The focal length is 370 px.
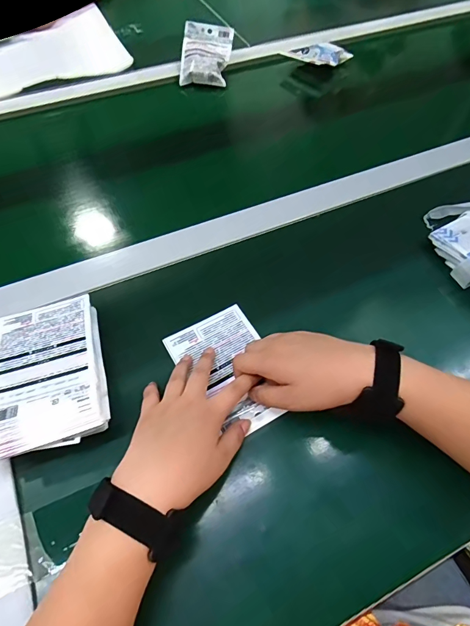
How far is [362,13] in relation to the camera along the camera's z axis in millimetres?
1178

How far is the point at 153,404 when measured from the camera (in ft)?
1.167

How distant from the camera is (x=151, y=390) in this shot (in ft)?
1.218

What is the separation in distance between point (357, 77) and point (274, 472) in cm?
132.3

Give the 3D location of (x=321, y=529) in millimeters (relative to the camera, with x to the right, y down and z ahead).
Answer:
(78, 194, 336)

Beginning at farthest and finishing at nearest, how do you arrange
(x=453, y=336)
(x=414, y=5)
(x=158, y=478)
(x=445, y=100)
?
1. (x=445, y=100)
2. (x=414, y=5)
3. (x=453, y=336)
4. (x=158, y=478)

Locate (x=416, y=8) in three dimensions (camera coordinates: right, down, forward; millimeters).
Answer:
(527, -884, 1089)

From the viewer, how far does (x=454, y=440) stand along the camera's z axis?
31.9cm

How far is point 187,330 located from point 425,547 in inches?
12.20

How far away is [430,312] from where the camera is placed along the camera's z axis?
1.599 ft

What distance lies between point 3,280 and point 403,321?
2.159 feet

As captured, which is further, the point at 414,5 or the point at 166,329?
the point at 414,5

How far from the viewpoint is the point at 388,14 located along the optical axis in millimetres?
1146

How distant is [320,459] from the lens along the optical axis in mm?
360

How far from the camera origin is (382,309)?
1.806 ft

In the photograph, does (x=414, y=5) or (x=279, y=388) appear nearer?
(x=279, y=388)

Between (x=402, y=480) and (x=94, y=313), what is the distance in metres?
0.361

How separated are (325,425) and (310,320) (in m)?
0.283

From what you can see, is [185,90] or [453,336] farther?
[185,90]

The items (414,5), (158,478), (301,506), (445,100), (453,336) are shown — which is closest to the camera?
(158,478)

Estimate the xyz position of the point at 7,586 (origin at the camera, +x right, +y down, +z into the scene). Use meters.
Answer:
(-0.183, 0.220, 0.302)

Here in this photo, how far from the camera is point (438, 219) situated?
522 millimetres

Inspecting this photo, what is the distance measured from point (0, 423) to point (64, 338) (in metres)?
0.095
